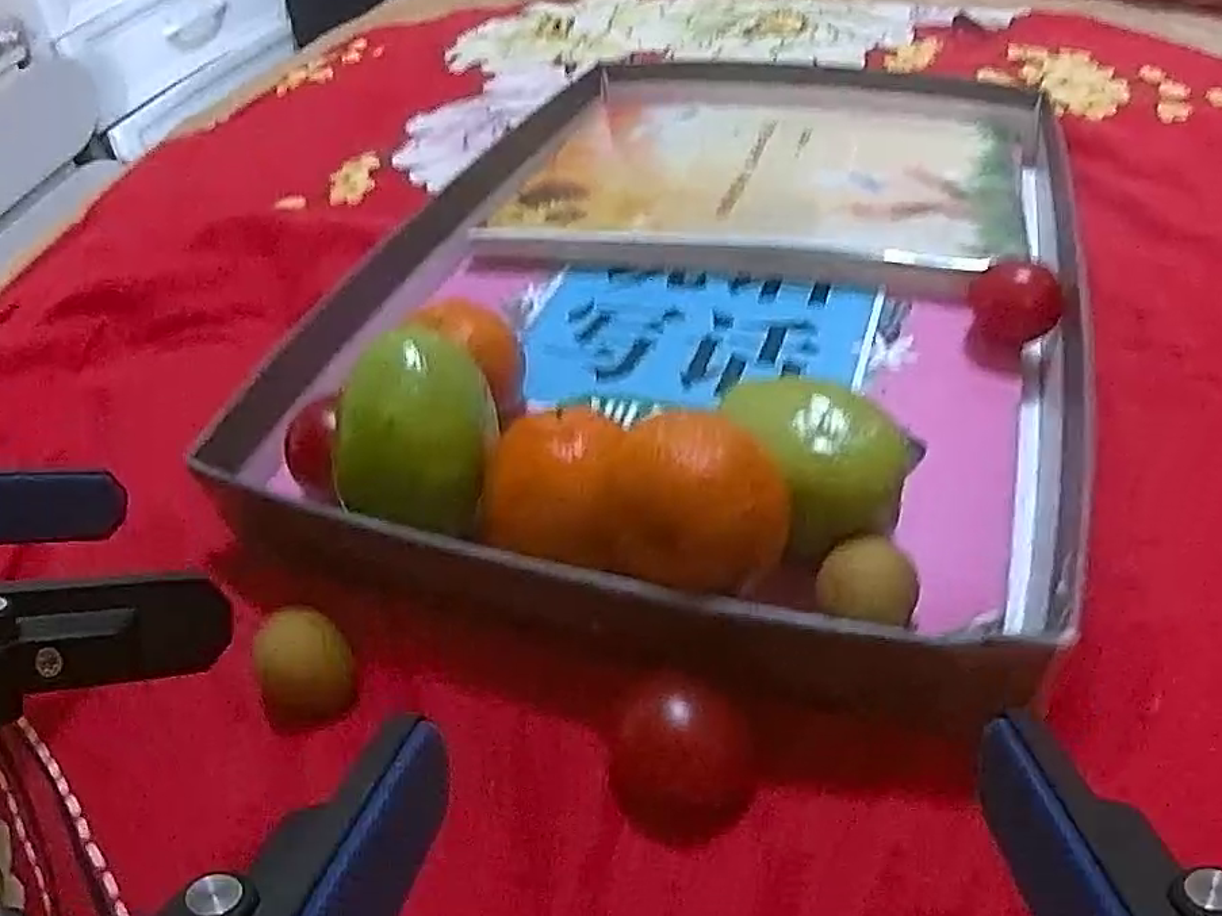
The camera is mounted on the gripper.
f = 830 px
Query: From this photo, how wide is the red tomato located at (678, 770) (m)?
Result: 0.028 m
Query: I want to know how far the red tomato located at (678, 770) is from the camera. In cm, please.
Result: 15.4 cm
